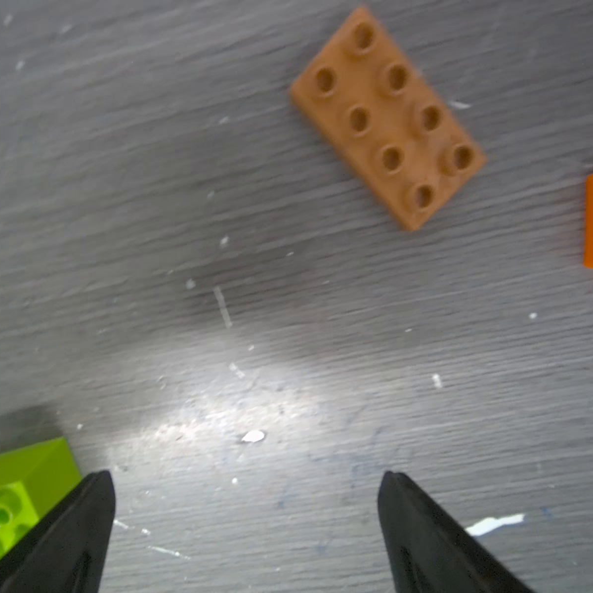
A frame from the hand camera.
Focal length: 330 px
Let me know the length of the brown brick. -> Approximately 2.4 inches.
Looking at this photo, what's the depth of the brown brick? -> Approximately 4.3 inches.
